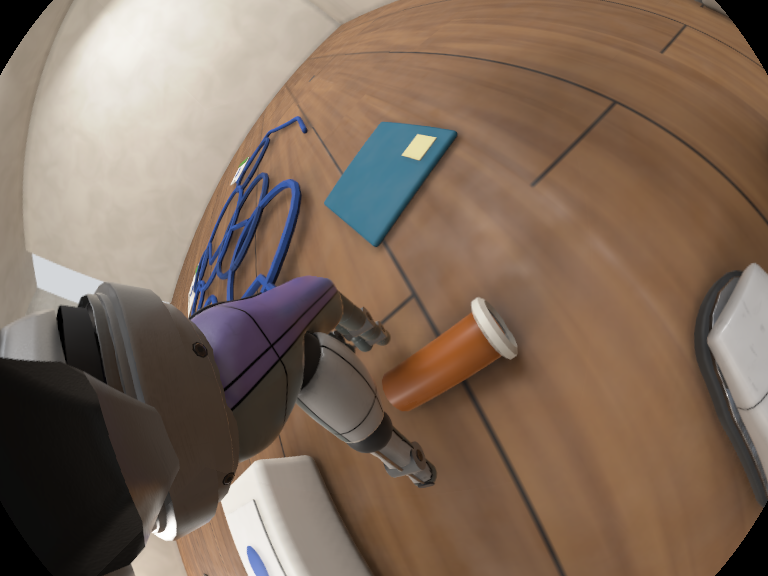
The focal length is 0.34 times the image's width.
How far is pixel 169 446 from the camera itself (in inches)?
0.99

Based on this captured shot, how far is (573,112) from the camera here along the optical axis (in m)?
0.164

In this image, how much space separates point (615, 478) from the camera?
0.087 m

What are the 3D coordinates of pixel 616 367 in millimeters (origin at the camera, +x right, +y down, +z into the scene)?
(144, 49, 114)

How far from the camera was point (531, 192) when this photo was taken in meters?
0.183

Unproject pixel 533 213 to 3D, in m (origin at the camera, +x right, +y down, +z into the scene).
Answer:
(0.117, -0.058, 0.179)

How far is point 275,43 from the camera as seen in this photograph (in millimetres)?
1373

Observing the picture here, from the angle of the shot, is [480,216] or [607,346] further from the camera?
[480,216]

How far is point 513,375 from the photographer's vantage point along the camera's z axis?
159 mm

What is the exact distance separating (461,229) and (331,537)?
32.4cm

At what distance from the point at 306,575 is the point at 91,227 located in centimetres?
359.6

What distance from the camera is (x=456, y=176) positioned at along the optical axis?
0.239 metres

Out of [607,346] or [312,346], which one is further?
[607,346]

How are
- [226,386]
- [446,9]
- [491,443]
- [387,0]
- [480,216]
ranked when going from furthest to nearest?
[387,0] > [446,9] > [480,216] > [491,443] > [226,386]

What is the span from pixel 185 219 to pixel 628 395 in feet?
10.380

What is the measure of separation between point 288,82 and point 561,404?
235.7 cm

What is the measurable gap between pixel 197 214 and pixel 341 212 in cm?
275.4

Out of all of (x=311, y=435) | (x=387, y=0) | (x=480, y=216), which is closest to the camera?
(x=480, y=216)

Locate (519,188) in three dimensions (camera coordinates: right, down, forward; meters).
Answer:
(0.114, -0.083, 0.191)

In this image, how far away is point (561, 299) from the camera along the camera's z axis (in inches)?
5.94

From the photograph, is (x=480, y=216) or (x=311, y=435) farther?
(x=311, y=435)

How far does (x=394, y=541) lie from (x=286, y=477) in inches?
4.92

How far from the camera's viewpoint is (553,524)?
0.100 metres
